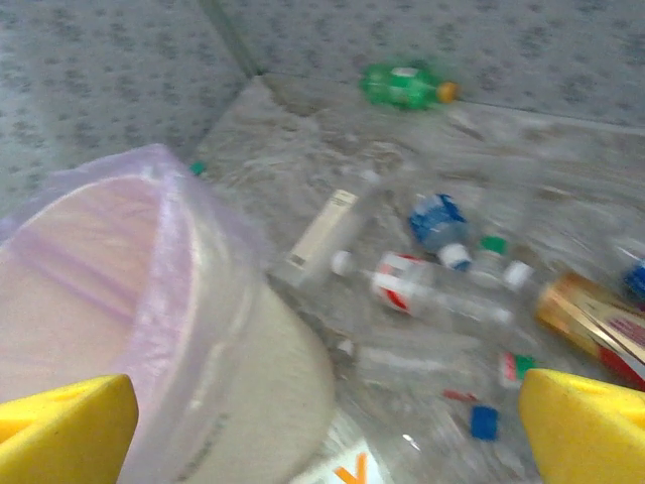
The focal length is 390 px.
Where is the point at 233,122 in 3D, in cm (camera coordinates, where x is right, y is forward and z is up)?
(-19.0, 82.5, 25.2)

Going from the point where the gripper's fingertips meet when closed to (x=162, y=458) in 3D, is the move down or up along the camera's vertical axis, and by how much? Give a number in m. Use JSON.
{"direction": "down", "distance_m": 0.084}

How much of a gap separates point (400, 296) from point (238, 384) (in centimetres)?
23.4

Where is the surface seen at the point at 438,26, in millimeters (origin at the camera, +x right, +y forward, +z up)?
(162, 551, 305)

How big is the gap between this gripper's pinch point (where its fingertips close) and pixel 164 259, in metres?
0.174

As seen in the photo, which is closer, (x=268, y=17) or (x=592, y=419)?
(x=592, y=419)

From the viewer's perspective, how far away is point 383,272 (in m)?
0.461

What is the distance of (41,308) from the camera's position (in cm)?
38.2

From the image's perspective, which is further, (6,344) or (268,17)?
(268,17)

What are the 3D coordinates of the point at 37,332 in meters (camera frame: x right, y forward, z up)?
(-0.279, 0.380, -0.088)

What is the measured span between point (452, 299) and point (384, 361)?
0.341 feet

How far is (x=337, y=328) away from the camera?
51.6 centimetres

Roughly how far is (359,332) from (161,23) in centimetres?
67.2

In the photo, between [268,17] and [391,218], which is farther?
[268,17]

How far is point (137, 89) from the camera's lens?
0.742m

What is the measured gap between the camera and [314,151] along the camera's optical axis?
2.267 feet

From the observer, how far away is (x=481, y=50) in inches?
21.53

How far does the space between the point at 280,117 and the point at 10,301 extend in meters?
0.552

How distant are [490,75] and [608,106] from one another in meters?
0.158

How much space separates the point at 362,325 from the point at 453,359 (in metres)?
0.130

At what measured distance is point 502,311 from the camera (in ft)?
1.386

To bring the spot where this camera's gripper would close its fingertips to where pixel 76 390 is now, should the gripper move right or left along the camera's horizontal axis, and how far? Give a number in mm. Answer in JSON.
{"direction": "left", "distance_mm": 53}

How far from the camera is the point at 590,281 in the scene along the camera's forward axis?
380mm

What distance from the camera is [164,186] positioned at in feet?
0.883

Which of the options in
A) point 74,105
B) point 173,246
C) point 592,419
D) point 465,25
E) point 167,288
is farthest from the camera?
point 74,105

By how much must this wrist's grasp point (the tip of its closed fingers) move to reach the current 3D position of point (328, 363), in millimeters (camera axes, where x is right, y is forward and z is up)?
(4, 384, -111)

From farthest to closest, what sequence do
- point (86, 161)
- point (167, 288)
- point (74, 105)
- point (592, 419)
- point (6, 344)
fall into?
point (86, 161) → point (74, 105) → point (6, 344) → point (167, 288) → point (592, 419)
